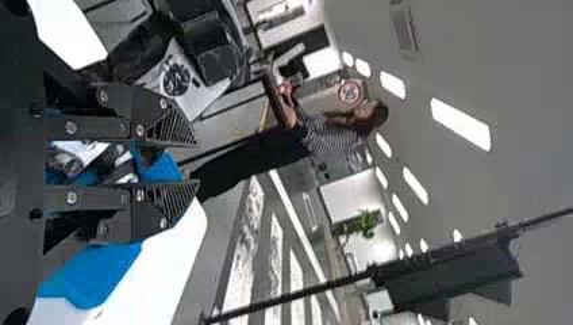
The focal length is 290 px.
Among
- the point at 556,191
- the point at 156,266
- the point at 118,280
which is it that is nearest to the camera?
the point at 118,280

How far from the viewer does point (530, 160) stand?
2529 mm

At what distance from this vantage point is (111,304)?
1.422 feet

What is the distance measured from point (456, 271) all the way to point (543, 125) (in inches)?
59.31

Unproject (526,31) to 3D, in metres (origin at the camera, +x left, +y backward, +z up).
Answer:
(-1.747, -2.162, 0.960)

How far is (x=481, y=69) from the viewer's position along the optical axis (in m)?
2.79

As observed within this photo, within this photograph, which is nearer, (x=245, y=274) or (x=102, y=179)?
(x=102, y=179)

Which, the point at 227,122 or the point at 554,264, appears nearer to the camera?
the point at 554,264

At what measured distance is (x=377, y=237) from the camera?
700.4 cm

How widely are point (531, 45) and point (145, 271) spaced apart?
2.82m

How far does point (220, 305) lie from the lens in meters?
2.22

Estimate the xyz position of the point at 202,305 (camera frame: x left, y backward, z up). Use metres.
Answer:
(0.612, -2.004, -0.990)

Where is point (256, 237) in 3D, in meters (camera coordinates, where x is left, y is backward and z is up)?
(0.415, -3.479, -0.906)

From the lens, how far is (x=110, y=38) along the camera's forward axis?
6.932 feet

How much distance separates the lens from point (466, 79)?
3.06 metres

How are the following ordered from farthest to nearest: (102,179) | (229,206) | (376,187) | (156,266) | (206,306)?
(376,187)
(229,206)
(206,306)
(156,266)
(102,179)

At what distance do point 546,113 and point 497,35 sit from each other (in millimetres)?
762

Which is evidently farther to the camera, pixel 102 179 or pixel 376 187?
pixel 376 187

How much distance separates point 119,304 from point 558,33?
2723 millimetres

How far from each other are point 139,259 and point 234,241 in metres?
2.45

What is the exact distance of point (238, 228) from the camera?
3.10 meters

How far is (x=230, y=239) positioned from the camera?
281.7 cm

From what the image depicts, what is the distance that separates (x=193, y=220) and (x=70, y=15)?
50.2 centimetres
